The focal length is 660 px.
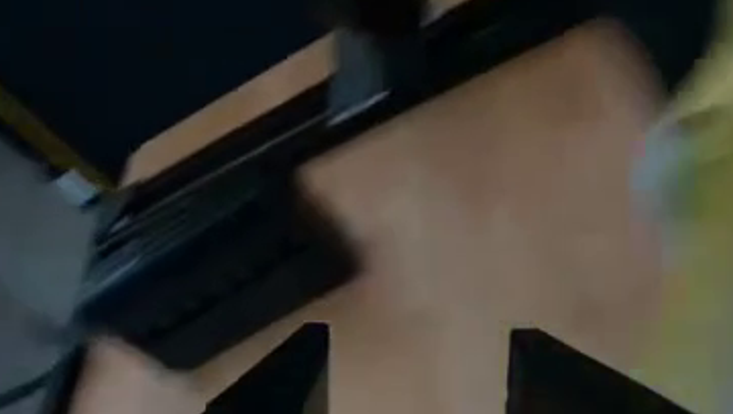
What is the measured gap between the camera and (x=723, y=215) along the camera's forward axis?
13.8 centimetres

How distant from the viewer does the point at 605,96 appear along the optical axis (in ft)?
1.410

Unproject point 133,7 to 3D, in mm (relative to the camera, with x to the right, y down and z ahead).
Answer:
(-430, -367, 1210)

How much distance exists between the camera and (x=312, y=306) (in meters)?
0.460

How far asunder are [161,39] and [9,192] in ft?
9.428

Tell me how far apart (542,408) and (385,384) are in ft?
1.046

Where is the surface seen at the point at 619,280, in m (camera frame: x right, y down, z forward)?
(0.131, 0.038, 0.346)

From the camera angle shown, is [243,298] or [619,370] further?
[243,298]

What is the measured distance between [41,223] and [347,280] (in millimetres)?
3131

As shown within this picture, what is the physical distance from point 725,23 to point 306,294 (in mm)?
354

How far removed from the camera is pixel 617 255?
0.355m

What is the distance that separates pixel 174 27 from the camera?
1.240m

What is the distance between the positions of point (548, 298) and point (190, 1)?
40.61 inches

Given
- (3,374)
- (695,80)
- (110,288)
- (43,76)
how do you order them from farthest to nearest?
(3,374)
(43,76)
(110,288)
(695,80)

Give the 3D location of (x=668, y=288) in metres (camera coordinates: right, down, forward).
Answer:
(0.149, 0.040, 0.329)

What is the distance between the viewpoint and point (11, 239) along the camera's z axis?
127.55 inches

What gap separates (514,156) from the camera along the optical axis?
441 mm

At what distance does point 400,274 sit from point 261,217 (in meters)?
0.099

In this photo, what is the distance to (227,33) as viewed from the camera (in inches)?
49.15

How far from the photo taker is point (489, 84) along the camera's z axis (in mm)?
503

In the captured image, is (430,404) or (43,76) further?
(43,76)

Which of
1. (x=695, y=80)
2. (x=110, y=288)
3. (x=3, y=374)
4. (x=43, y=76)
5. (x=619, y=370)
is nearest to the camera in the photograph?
(x=695, y=80)
